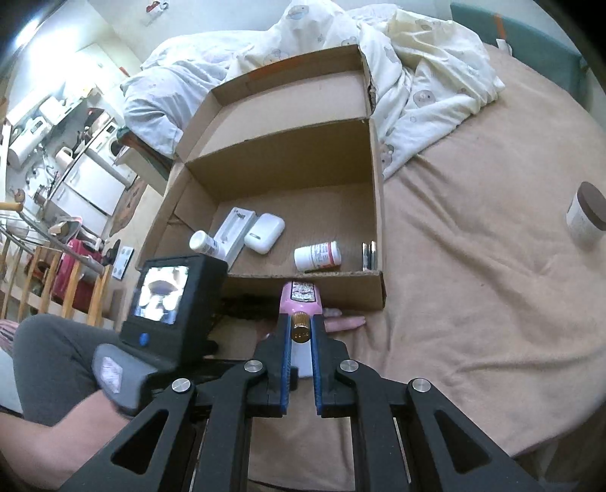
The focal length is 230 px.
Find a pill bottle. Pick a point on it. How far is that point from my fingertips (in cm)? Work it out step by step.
Where the fingertips would meet: at (303, 326), depth ≈ 12.9 cm
Pill bottle: at (325, 255), depth ≈ 24.1 cm
Ahead = object depth - fingertip depth = 24.1 - 12.9 = 11.2 cm
Right of the fingertips ≈ 2.3 cm
Down from the fingertips ≈ -4.4 cm
Total distance = √(ahead² + right² + down²) = √(11.2² + 2.3² + (-4.4)²) = 12.3 cm
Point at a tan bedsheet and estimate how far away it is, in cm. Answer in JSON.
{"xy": [495, 311], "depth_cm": 16.4}
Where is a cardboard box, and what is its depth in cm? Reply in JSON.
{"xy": [283, 140], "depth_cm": 25.4}
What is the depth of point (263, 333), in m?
0.249
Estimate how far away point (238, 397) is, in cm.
6.0
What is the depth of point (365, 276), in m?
0.143
